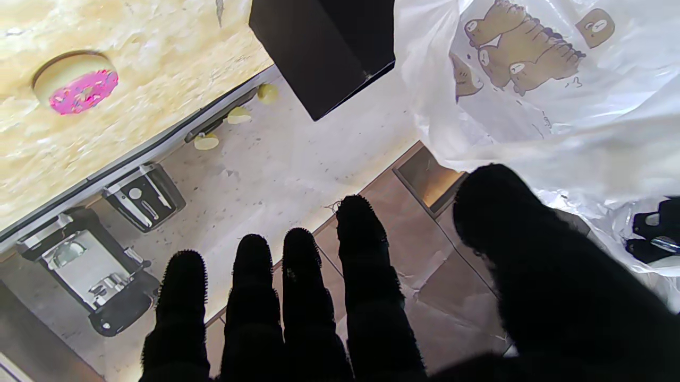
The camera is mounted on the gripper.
**In the actual world, the surface at <104, 265> is how far from the surface at <99, 193> (inches)? A rough figure will do. Number only.**
5

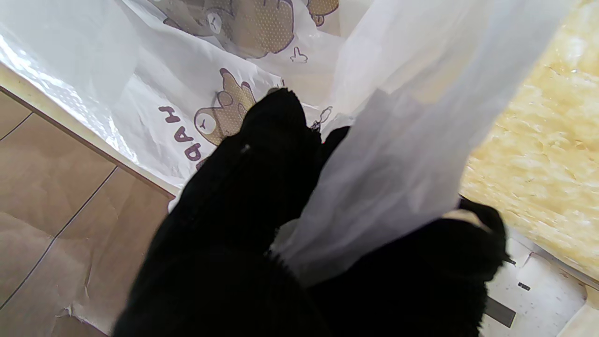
**In the actual world, the surface at <72, 270> is how far from the surface at <531, 311> (inches)? A rough figure will do. Number only.**
35

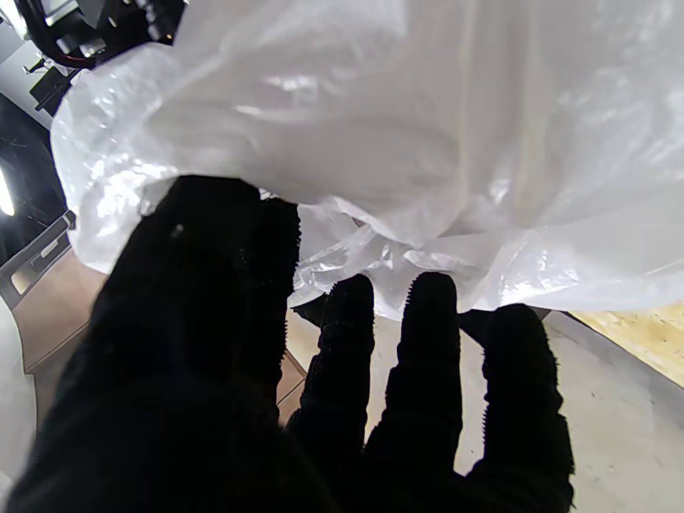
**In the actual world, the surface at <47, 378> is how far from the surface at <4, 402> (inches)? A rough figure will do. Number only.**
4

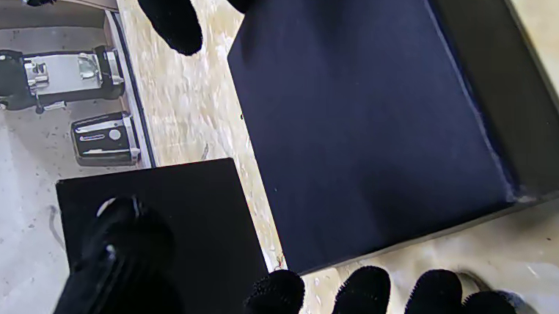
**In the actual world, the surface at <479, 209> is how far from the surface at <312, 199> (inches)? A rough figure will do. Number only.**
4

